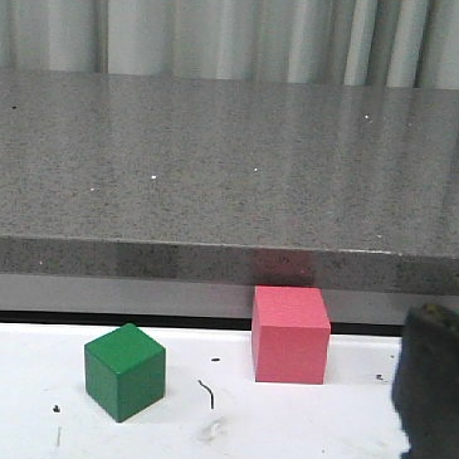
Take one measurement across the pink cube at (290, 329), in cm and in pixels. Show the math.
Actual span ≈ 8.2 cm
Opposite edges: (288, 382), (293, 287)
Span in the image = √((293 − 288)² + (382 − 287)²) = 95 px
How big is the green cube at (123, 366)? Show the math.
Actual span ≈ 6.6 cm
Opposite edges: (105, 335), (147, 407)
Span in the image = √((147 − 105)² + (407 − 335)²) = 83 px
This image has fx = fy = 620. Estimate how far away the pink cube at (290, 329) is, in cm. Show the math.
Depth = focal length × actual span ÷ span in the image = 620 × 8.2 ÷ 95 = 53.5 cm
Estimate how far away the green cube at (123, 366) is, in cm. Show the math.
Depth = focal length × actual span ÷ span in the image = 620 × 6.6 ÷ 83 = 49.3 cm
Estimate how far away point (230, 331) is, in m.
0.598
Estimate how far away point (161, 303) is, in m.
0.592
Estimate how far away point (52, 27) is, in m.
1.075
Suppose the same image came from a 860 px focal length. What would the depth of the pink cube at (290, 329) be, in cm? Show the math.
Depth = focal length × actual span ÷ span in the image = 860 × 8.2 ÷ 95 = 74.2 cm
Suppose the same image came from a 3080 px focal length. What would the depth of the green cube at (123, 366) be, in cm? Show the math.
Depth = focal length × actual span ÷ span in the image = 3080 × 6.6 ÷ 83 = 244.9 cm
